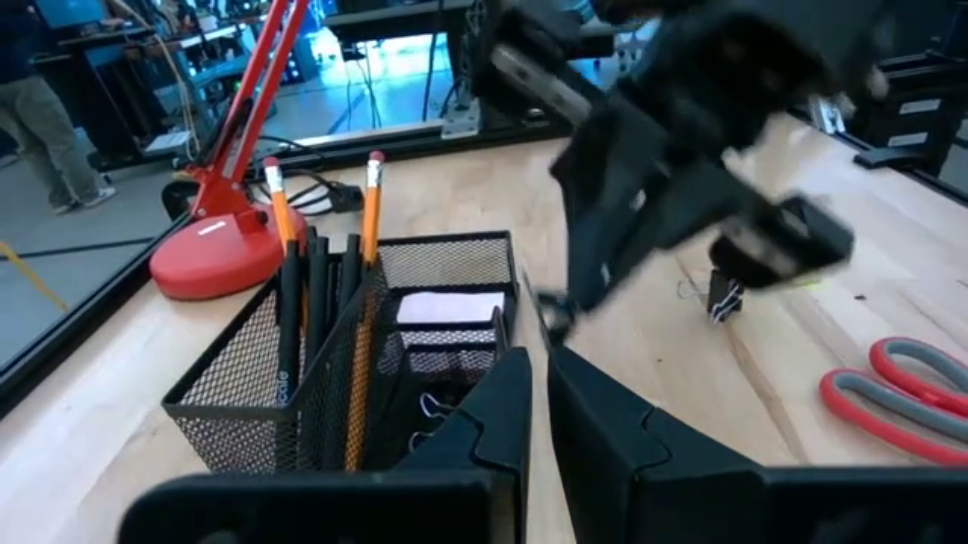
Question: Could you estimate how far the tiny black clip seen at [723, 302] is from the fingertips of the gripper, in centimeters? Roughly is fine. Tell me briefly.
Answer: It measures 24 cm.

Question: How close are the fingertips to the scissors, distance-wise, in centimeters? Roughly is fine. Tell me briefly.
Answer: About 24 cm.

